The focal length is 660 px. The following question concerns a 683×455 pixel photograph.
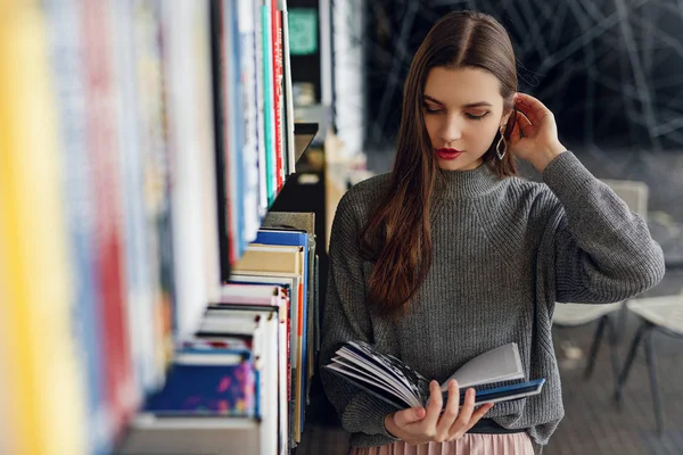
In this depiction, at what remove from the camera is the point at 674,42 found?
188 inches

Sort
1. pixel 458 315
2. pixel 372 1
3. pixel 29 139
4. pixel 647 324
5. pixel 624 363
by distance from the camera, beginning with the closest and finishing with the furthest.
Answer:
pixel 29 139, pixel 458 315, pixel 647 324, pixel 624 363, pixel 372 1

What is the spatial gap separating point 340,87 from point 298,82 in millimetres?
2261

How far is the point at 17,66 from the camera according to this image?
214 millimetres

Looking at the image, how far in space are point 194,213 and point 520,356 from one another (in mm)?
863

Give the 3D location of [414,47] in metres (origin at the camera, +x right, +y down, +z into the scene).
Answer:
(0.53, -1.31, 4.77)

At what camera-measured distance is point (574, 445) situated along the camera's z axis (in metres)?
2.40

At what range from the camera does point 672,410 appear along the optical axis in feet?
8.70

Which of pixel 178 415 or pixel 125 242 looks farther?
pixel 178 415

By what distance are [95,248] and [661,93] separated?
5.30 metres

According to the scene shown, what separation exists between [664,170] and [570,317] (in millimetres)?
2825

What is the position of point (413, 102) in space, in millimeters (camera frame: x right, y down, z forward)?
(118, -204, 1070)

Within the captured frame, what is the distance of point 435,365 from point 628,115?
4406 millimetres

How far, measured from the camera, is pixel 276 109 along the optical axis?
67cm

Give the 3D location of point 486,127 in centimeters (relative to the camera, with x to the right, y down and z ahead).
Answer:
(23, -16, 103)

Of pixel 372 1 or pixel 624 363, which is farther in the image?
pixel 372 1

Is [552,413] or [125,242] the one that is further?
[552,413]

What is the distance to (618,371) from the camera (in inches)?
113

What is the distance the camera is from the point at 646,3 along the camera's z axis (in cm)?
472

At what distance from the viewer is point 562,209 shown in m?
1.12

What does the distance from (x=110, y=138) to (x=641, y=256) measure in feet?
3.03

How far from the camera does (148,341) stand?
0.31m

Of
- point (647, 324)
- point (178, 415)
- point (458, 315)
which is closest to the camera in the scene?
point (178, 415)
